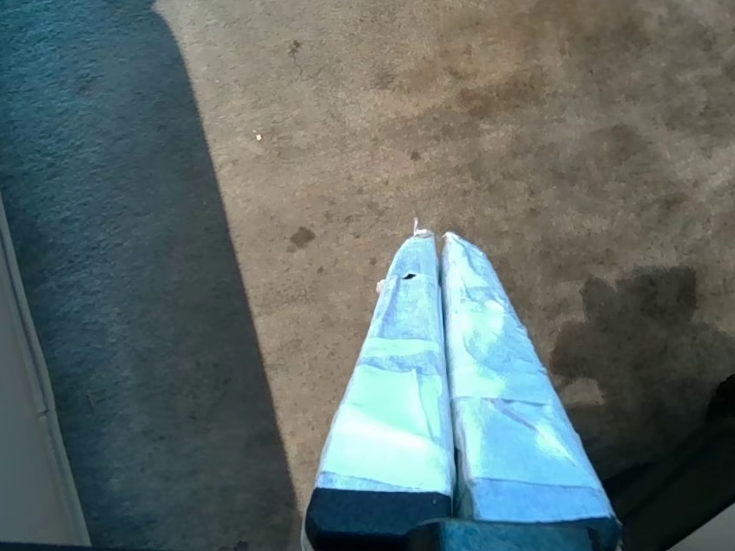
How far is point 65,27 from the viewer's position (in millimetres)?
581

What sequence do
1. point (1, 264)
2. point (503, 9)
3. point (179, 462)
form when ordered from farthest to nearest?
point (179, 462) > point (503, 9) > point (1, 264)

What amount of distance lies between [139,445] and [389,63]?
1.549 feet

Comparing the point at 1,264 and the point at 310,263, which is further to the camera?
the point at 310,263

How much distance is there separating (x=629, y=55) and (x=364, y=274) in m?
0.34

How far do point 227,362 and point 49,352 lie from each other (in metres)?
0.19

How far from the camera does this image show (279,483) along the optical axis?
586 mm

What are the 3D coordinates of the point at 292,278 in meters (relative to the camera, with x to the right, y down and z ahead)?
(-0.076, 0.004, 0.576)

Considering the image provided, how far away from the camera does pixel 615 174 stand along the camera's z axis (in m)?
0.55

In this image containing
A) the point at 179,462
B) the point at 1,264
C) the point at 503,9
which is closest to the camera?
the point at 1,264

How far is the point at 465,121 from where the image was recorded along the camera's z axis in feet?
1.83

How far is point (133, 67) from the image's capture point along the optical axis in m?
0.58

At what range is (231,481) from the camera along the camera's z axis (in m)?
0.59

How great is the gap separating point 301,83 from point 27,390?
366mm

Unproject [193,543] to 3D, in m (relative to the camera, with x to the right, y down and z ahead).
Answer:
(-0.184, 0.284, 0.593)

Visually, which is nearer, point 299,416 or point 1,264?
point 1,264

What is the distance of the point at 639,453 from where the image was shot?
559mm

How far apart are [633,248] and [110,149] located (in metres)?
0.54

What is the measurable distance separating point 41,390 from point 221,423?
0.19 meters

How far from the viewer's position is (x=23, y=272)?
59.5cm

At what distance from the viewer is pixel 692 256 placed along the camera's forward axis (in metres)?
0.55

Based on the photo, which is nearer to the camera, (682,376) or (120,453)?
(682,376)

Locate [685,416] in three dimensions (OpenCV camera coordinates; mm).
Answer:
(323, 144, 555)
